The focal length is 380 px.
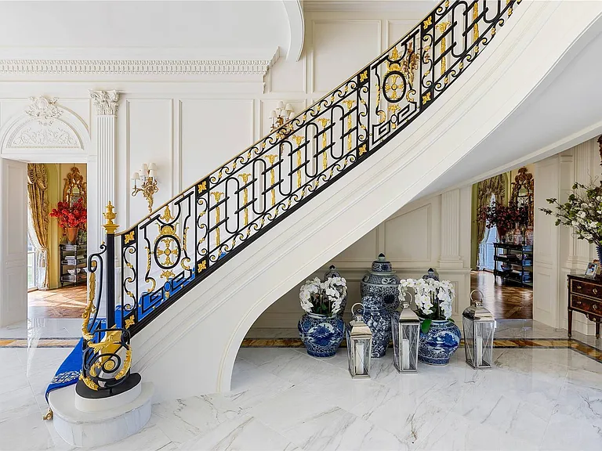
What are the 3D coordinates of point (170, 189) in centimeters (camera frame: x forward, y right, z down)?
(488, -170, -46)

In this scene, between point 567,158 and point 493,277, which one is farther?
point 493,277

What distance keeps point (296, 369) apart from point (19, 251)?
437 centimetres

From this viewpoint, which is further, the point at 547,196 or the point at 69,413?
the point at 547,196

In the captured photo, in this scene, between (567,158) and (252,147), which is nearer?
(252,147)

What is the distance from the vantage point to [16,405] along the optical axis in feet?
9.51

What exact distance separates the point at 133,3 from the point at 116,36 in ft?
2.34

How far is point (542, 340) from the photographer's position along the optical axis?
172 inches

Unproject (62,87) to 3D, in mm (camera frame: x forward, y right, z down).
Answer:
(4875, -3101, -1797)

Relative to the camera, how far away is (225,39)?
4.64 metres

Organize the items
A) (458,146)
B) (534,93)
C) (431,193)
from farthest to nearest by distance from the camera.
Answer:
(431,193), (458,146), (534,93)

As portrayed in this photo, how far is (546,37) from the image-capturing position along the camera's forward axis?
6.82ft

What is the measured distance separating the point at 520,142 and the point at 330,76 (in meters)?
2.64

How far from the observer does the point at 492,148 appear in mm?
2902

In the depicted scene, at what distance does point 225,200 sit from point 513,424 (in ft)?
8.57

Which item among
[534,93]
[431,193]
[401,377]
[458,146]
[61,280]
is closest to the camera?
[534,93]

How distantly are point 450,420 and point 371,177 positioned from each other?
187 cm

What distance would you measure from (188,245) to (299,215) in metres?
2.21

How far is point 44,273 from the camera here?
7.99 m

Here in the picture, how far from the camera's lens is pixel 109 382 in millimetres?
2559

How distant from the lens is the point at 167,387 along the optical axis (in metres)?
2.98

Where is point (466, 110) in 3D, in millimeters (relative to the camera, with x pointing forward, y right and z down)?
(2725, 1204, -839)

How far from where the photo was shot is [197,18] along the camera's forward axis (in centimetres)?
431
